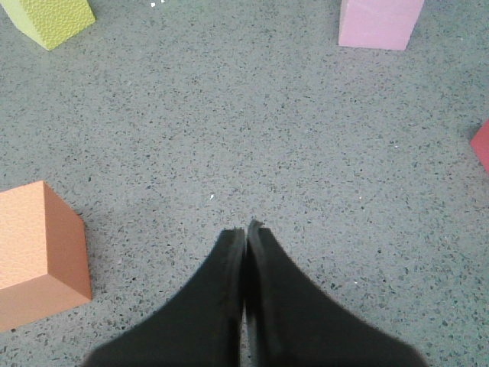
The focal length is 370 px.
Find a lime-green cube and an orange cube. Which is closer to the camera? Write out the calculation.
Lime-green cube: at (46, 19), depth ≈ 36.2 cm
Orange cube: at (40, 245), depth ≈ 20.4 cm
Comparison: 20.4 < 36.2
Closer: orange cube
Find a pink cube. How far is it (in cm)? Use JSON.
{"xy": [380, 22], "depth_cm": 33.8}
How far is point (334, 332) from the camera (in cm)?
6.4
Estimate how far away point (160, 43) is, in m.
0.381
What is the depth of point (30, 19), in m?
0.350
